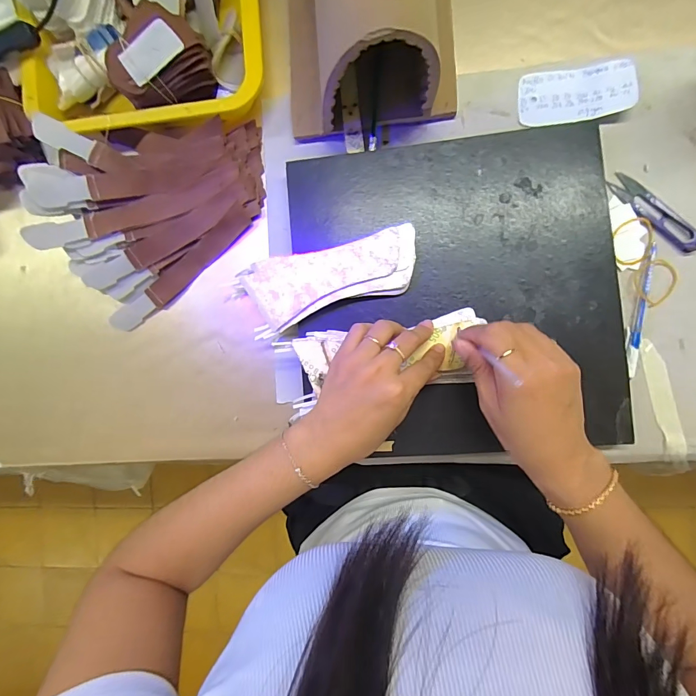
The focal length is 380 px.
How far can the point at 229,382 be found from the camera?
41.8cm

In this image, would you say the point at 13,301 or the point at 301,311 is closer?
the point at 301,311

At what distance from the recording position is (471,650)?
0.190m

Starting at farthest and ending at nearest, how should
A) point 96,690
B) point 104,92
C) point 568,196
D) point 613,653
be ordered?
point 104,92 > point 568,196 > point 96,690 > point 613,653

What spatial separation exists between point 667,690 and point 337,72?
42.8 cm

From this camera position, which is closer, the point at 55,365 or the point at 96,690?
the point at 96,690

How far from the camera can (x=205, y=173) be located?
0.391m

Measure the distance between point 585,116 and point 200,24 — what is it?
404 millimetres

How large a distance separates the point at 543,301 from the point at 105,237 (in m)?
0.442

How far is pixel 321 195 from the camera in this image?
0.386 meters

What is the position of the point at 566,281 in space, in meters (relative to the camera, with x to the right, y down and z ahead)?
(0.206, -0.063, 0.355)

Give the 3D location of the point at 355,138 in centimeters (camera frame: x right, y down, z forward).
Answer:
(0.7, -21.2, 38.2)

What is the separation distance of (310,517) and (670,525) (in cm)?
127.5

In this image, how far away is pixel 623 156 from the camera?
14.55 inches

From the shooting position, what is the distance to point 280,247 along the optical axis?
0.404 metres

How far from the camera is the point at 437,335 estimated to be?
34.7 cm

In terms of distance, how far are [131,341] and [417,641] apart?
1.313 ft

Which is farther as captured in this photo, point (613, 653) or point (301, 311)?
point (301, 311)

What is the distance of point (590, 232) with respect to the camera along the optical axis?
1.154 feet

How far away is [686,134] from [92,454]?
70.7 centimetres

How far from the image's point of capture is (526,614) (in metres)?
0.203

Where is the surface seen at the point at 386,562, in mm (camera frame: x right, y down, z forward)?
(22, 125, 220)

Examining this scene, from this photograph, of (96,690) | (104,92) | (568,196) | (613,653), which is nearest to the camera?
(613,653)
